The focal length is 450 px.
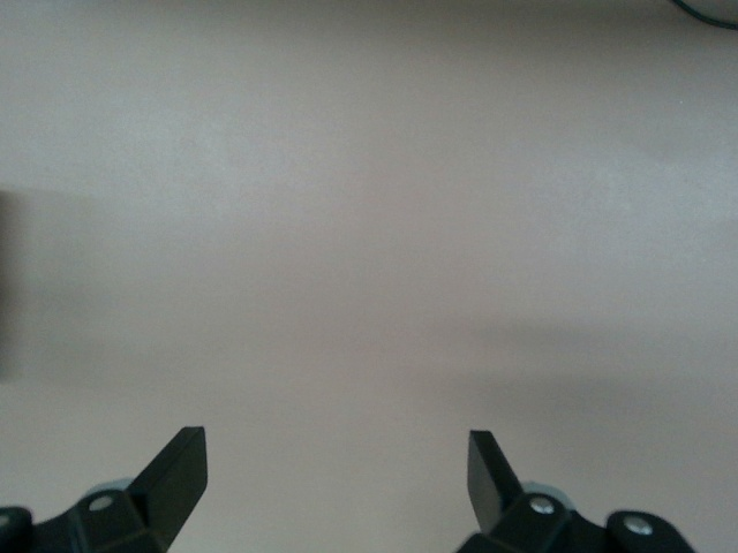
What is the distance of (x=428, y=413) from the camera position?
0.571 m

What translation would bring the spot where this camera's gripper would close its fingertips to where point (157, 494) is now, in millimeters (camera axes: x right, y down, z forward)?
(-45, -3, -48)

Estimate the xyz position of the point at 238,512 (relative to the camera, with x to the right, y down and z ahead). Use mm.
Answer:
(-179, 313, 592)

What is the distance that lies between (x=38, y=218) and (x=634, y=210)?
0.739 metres

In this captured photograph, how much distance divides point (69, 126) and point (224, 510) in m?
0.531

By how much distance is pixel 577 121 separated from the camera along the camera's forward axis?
52.8 centimetres

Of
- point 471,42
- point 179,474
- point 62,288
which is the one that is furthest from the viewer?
point 62,288

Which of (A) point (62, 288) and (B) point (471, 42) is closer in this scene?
(B) point (471, 42)

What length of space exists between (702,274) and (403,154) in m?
0.398

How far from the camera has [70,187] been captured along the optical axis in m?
0.550

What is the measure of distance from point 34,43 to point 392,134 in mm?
445

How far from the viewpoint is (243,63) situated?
0.530 m

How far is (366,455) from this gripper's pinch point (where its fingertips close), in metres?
0.449

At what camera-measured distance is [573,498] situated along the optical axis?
579 mm

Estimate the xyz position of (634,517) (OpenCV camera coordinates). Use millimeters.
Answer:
(57, 52, 96)

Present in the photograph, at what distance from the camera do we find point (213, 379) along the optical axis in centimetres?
57.2

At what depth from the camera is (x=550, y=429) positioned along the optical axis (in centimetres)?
57.0

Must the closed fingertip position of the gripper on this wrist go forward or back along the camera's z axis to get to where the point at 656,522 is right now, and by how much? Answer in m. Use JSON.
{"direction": "back", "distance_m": 0.069}

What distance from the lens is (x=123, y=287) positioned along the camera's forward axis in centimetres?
56.2

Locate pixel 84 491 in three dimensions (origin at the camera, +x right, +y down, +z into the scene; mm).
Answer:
(-386, 286, 593)

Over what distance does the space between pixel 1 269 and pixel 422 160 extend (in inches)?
21.63

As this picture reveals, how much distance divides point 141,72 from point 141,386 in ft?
1.289

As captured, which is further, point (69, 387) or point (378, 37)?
point (69, 387)

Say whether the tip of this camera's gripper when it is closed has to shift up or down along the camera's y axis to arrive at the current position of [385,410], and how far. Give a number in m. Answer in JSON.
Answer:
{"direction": "down", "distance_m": 0.110}

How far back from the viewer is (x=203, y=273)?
0.558 m

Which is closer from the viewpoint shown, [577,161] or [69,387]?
[577,161]

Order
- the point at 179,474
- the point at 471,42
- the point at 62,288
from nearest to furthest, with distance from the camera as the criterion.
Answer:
1. the point at 179,474
2. the point at 471,42
3. the point at 62,288
